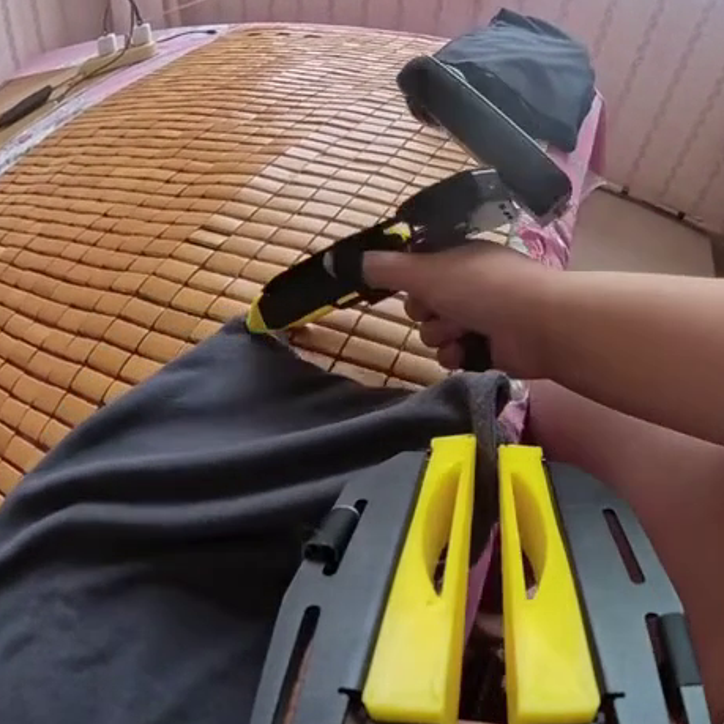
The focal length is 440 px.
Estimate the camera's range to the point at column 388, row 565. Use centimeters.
7.9 centimeters

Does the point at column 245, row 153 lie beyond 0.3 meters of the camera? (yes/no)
yes

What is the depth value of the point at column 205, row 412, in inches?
12.8 inches

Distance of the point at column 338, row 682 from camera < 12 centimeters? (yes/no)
yes

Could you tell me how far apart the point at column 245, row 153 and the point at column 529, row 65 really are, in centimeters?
44.0 centimeters

